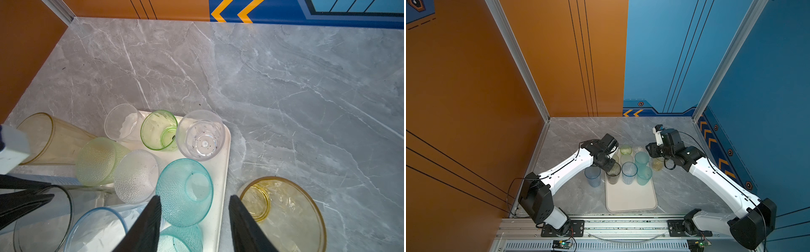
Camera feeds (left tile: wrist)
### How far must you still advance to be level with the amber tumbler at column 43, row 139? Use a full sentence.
The amber tumbler at column 43, row 139 lies ahead of the gripper tips, along the gripper axis, by 14.1 centimeters.

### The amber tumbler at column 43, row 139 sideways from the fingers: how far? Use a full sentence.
Taken left-right from the claw, the amber tumbler at column 43, row 139 is located 25.6 centimeters to the left.

